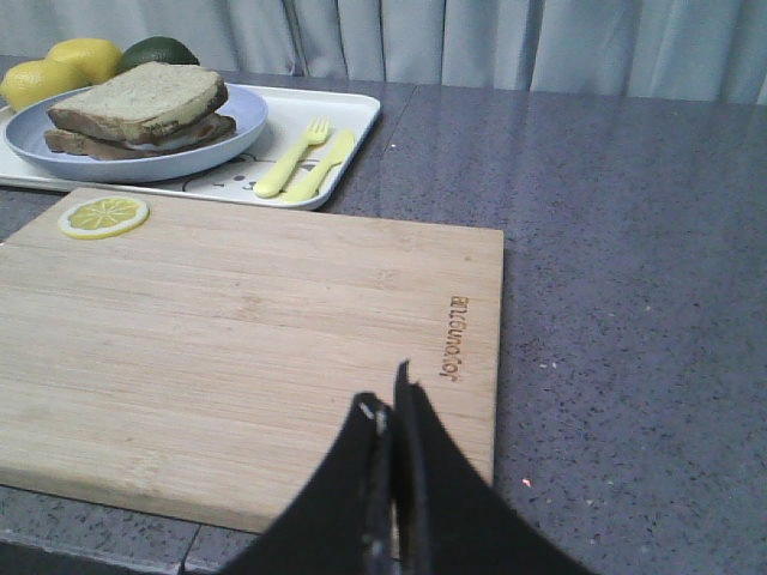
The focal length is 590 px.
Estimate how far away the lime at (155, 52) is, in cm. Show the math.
Real size ~ 7.0 cm
Edges: (122, 56), (187, 49)
Apparent size = sqrt((187 - 122)**2 + (56 - 49)**2) = 65 px
Distance from the camera = focal length * real size / apparent size = 590 * 7.0 / 65 = 63.5 cm
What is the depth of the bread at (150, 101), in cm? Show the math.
Real size ~ 12.2 cm
Edges: (82, 133), (216, 72)
Apparent size = sqrt((216 - 82)**2 + (133 - 72)**2) = 147 px
Distance from the camera = focal length * real size / apparent size = 590 * 12.2 / 147 = 49.0 cm
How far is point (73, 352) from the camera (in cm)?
30.9
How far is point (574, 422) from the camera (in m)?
0.294
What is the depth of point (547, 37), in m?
0.679
